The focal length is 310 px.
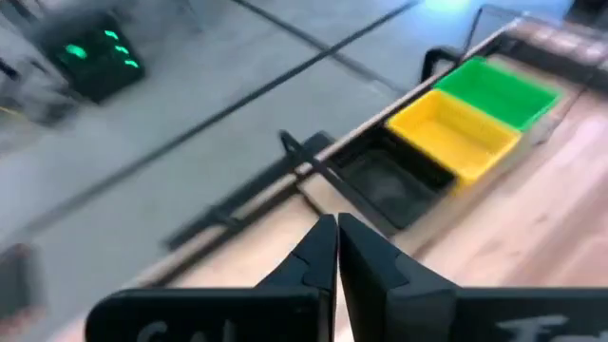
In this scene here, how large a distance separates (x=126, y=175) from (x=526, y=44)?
2.01 meters

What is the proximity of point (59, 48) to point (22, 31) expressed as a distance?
1.025 ft

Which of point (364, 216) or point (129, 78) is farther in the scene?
point (129, 78)

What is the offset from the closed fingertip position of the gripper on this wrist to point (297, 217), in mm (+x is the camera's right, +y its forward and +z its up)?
(-26, 434, -57)

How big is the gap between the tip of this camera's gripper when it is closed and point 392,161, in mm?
419

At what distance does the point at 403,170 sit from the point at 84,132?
246.5 cm

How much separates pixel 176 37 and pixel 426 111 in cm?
289.8

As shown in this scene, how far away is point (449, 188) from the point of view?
412 mm

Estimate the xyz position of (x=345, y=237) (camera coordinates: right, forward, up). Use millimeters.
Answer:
(11, 88, -18)

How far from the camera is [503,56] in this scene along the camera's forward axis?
0.72m

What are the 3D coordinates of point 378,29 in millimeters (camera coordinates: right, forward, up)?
(560, 2393, 1128)

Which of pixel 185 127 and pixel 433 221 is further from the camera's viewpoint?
pixel 185 127

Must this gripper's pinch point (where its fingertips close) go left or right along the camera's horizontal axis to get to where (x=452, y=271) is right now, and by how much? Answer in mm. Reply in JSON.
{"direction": "right", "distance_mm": 205}

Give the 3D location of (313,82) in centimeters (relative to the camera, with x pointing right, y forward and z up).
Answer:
(4.2, 212.4, 63.5)

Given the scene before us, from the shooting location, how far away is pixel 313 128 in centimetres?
185.7

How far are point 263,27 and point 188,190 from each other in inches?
66.61

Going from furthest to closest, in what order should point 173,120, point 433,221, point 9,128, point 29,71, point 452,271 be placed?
1. point 29,71
2. point 9,128
3. point 173,120
4. point 433,221
5. point 452,271

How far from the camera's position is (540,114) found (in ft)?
1.49

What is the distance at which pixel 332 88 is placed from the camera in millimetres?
2053

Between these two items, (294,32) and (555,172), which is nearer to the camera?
(555,172)

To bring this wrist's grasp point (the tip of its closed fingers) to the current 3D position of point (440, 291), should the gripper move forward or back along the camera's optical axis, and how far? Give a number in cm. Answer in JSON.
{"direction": "back", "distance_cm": 6.9}

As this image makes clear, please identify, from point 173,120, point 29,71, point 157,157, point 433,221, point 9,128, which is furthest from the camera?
point 29,71

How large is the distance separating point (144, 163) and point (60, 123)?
99.4 cm

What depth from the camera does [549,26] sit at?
73.3 centimetres

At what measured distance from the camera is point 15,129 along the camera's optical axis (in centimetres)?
233.5

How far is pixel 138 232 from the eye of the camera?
1.61 metres

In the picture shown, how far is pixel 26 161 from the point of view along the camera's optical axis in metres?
2.10
